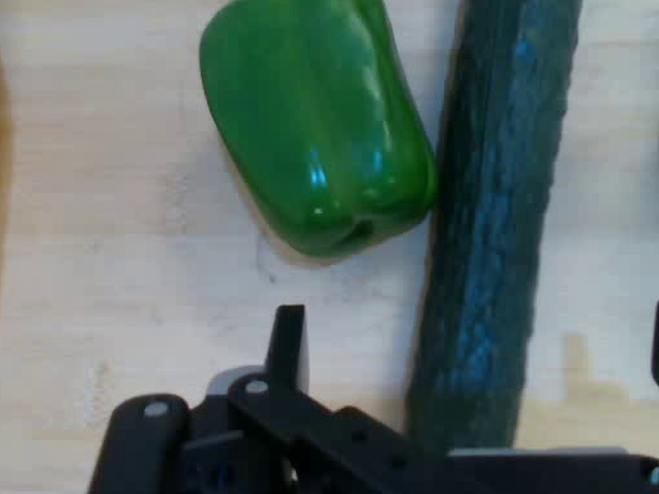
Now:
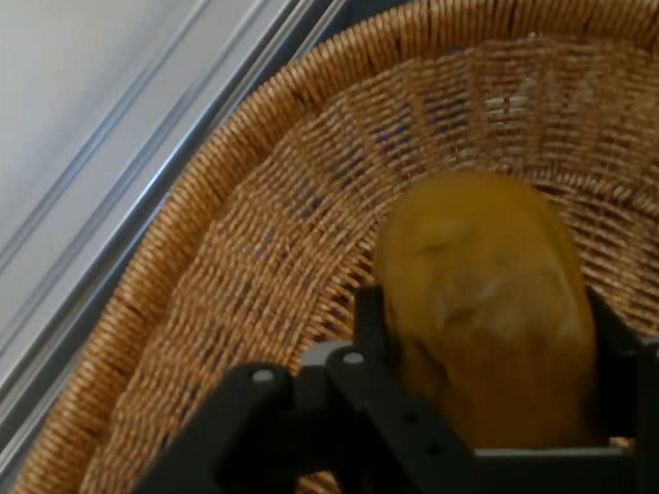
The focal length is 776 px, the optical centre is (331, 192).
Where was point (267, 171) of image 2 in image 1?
out of view
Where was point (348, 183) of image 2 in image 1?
out of view
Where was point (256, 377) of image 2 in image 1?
on the gripper
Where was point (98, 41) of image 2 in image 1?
out of view
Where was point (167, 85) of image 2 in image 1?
out of view
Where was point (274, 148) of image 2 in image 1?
out of view
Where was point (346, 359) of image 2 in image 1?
on the gripper
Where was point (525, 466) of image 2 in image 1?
on the gripper
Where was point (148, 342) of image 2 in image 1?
out of view
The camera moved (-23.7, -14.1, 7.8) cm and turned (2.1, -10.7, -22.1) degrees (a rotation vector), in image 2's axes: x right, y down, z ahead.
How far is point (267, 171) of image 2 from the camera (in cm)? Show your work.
Same point in image 1: out of view, so can't triangulate
Estimated depth ≈ 30.5 cm
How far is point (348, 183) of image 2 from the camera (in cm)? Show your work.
Same point in image 1: out of view, so can't triangulate
Estimated depth ≈ 31.9 cm
